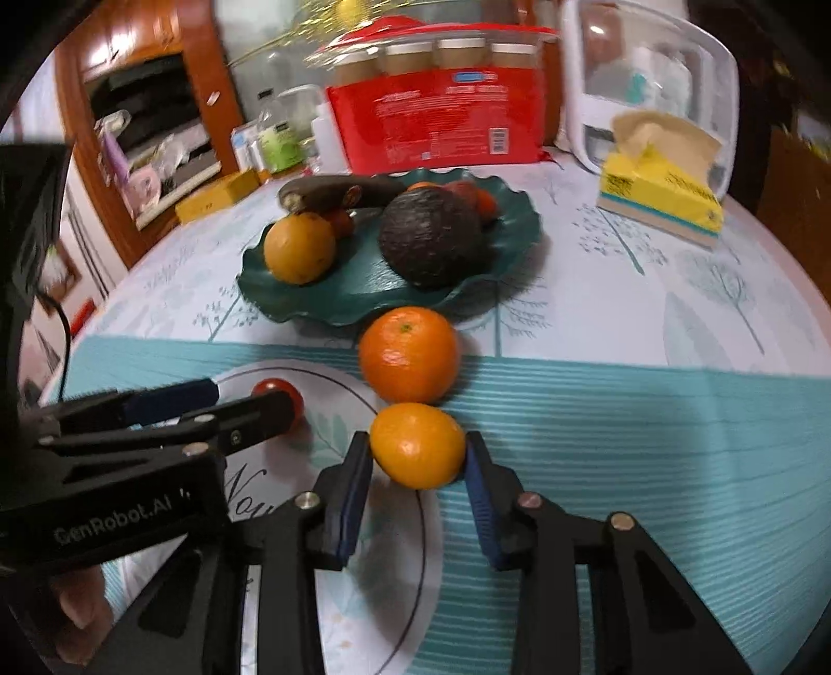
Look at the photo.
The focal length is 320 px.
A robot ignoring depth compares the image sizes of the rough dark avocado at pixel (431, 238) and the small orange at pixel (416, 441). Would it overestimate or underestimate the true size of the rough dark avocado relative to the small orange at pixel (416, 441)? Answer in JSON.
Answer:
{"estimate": "underestimate"}
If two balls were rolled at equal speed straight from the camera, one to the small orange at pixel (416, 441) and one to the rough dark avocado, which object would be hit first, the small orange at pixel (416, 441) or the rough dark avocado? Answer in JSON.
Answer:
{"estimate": "the small orange"}
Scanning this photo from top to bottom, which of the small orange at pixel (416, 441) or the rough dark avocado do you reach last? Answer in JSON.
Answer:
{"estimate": "the small orange"}
